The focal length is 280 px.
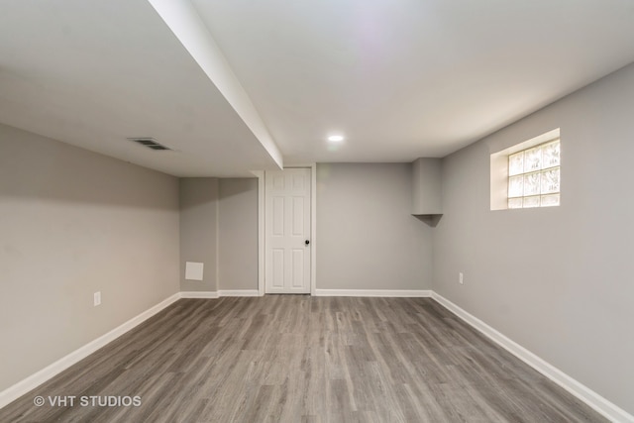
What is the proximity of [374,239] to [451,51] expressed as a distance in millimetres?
3382

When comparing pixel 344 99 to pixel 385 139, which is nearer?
pixel 344 99

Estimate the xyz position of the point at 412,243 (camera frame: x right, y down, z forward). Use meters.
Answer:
(1.55, 0.52, 4.60)

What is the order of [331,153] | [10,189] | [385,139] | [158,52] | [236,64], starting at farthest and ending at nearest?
[331,153] > [385,139] > [10,189] > [236,64] > [158,52]

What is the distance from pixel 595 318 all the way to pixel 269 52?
2700 mm

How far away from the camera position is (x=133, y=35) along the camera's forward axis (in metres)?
1.03

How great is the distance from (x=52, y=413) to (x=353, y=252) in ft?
12.2

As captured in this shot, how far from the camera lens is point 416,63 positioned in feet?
5.44

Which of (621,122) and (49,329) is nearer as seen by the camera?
(621,122)

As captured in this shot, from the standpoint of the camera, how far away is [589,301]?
1968 millimetres

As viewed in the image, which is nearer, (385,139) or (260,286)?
(385,139)

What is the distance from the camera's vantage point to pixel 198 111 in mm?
1794

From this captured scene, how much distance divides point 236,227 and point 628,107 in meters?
4.45

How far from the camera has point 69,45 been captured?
3.57ft

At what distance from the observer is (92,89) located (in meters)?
1.48

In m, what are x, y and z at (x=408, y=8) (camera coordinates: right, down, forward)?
(0.40, -0.88, 1.22)

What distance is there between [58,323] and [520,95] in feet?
13.5

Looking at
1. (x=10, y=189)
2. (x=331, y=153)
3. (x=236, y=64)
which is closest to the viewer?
(x=236, y=64)

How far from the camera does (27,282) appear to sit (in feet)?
7.06

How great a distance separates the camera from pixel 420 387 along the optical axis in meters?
2.15

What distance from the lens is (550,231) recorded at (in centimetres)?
231

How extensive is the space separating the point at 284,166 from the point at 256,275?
73.6 inches

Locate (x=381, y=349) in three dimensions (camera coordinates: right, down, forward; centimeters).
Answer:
(64, 136, 279)
